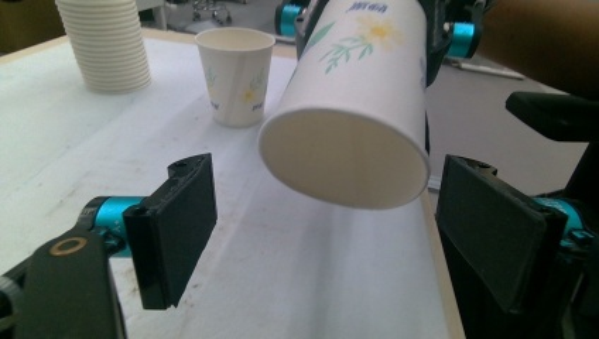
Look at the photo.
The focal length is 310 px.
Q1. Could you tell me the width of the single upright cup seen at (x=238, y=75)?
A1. 58mm

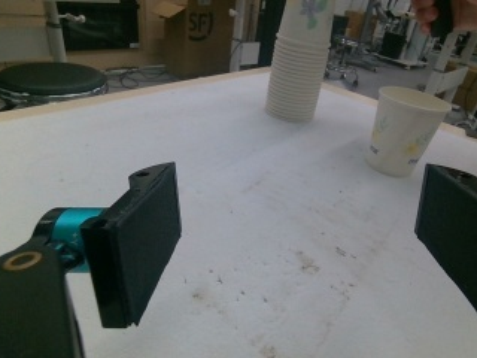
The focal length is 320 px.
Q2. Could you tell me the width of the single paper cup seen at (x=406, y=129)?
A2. 57mm

